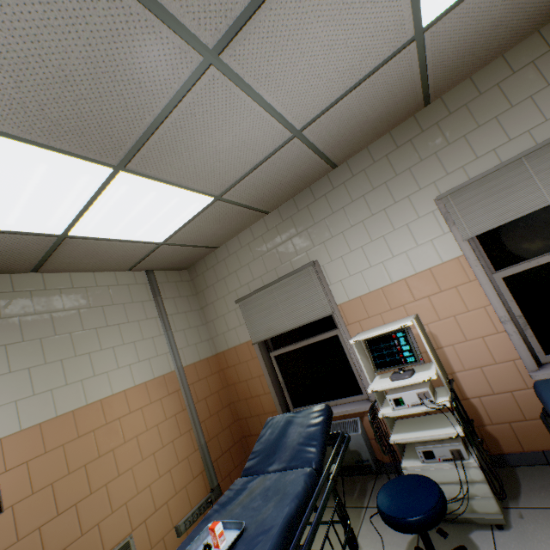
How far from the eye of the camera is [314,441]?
228 centimetres

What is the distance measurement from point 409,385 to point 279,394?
74.1 inches

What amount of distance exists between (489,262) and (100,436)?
4.12 m

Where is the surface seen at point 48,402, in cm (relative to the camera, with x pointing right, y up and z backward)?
(-207, -117, -252)

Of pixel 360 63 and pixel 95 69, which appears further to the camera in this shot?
pixel 360 63

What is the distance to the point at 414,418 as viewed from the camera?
97.8 inches

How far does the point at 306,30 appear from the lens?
1.52 metres

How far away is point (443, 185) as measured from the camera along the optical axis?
104 inches

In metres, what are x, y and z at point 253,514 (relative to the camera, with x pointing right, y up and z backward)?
(-0.14, -1.54, -1.76)

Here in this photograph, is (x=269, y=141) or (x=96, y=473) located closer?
(x=269, y=141)

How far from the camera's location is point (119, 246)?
298 cm

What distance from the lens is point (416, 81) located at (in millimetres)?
2258

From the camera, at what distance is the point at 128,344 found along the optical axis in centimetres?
330

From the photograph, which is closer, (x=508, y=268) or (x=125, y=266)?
(x=508, y=268)

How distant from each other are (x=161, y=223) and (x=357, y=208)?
212cm

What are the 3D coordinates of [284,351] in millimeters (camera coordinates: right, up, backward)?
(123, -1044, -3734)

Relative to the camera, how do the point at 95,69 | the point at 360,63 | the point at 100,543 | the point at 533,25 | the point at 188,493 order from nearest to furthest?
the point at 95,69
the point at 360,63
the point at 533,25
the point at 100,543
the point at 188,493

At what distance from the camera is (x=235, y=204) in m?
3.10

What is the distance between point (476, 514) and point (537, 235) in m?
2.29

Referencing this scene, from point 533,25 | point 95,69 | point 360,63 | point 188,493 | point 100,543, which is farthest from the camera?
point 188,493

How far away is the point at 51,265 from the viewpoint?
2.84 meters

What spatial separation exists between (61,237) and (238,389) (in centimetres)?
291

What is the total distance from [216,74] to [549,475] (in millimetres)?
3767
